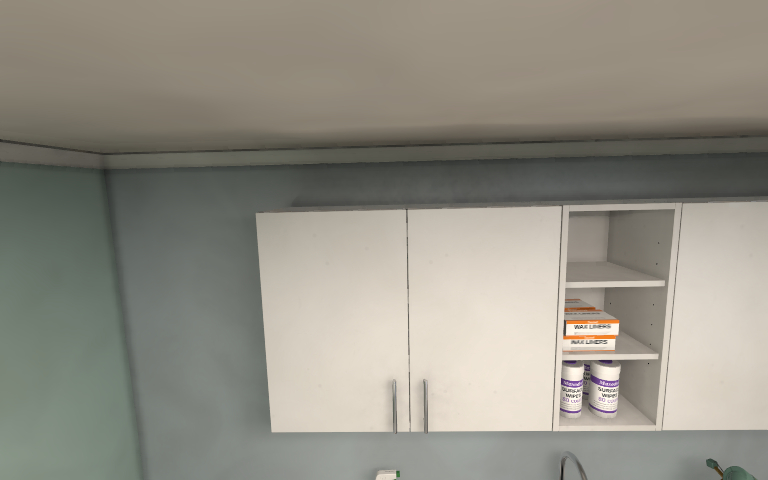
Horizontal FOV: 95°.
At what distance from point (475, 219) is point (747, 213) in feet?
2.492

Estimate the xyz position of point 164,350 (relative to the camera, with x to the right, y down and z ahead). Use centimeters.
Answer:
(-89.9, 45.2, 144.6)

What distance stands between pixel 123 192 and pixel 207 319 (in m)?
0.586

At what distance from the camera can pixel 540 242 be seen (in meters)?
1.018

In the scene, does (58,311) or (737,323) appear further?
(58,311)

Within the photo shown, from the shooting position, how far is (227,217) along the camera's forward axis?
136.4 cm

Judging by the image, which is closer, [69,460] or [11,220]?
[11,220]

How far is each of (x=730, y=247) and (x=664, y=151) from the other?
0.439m

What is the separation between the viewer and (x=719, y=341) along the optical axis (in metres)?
1.045

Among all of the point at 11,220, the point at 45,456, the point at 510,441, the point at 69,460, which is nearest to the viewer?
the point at 11,220

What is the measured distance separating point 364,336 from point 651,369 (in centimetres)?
90.0

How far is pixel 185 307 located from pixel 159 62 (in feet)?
3.978

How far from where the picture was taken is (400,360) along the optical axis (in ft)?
3.536

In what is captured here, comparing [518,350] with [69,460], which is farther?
[69,460]

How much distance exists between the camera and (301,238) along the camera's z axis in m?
1.034

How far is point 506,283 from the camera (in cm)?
103.7

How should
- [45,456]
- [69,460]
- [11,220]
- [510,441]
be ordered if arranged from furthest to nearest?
[510,441]
[69,460]
[45,456]
[11,220]

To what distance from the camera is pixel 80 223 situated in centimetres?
124.5

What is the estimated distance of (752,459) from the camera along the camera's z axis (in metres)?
1.448

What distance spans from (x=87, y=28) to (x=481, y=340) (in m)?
1.056

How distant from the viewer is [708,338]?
1.045 metres

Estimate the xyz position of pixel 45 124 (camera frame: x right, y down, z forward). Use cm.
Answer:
(-75.2, -25.7, 78.5)

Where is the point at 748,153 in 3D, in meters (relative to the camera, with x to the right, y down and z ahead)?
(1.327, -0.315, 1.285)
